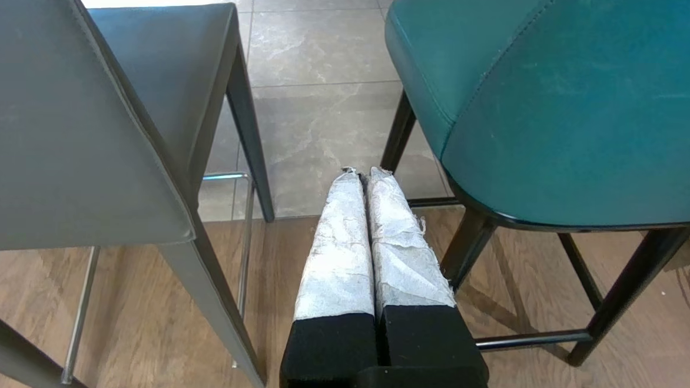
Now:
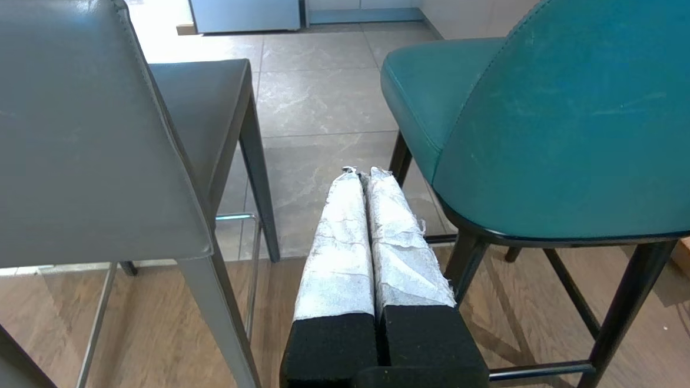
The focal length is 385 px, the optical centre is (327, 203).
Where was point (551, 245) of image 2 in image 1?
[564, 230]
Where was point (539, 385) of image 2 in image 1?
[533, 349]
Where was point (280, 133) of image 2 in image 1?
[274, 82]
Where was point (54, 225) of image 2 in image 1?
[8, 212]
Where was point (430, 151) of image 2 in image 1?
[440, 122]
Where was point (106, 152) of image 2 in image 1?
[54, 133]
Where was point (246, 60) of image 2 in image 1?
[232, 5]
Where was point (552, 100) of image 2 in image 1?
[603, 78]
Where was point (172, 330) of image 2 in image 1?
[166, 291]
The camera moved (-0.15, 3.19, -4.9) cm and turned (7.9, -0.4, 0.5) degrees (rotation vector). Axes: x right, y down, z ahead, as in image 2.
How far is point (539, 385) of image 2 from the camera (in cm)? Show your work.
Match in image 1: (533, 349)
Lens distortion: small
Corrected for the turn = (533, 349) rotated by (-7.9, 0.4, -0.5) degrees = (552, 412)
Parallax in y = 412 - 385 = 27 px
Pixels from centre = 412 - 203 = 209 px
Depth = (focal length * move down - pixels from centre * move ahead) / parallax = (385 * 3.19 - 209 * (-4.9)) / 27 = (1228.15 - (-1024.1)) / 27 = 2252.25 / 27 = 83.4 cm
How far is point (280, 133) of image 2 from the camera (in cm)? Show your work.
Match in image 1: (274, 82)
Lens distortion: small
Corrected for the turn = (274, 82) rotated by (-7.9, 0.4, -0.5) degrees = (278, 139)
Parallax in y = 139 - 133 = 6 px, too small to triangulate
Depth by eye ~ 155.0 cm
